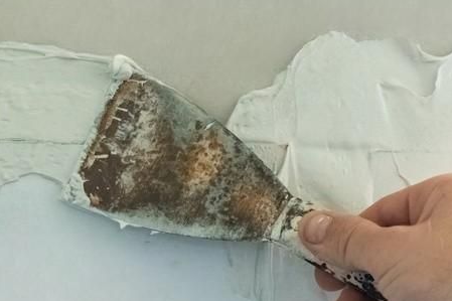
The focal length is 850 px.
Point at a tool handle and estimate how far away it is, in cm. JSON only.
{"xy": [297, 248], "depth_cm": 43.1}
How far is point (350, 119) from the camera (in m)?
0.462
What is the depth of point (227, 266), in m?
0.443
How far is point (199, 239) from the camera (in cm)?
43.9
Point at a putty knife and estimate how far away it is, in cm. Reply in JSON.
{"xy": [188, 176], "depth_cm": 43.3}
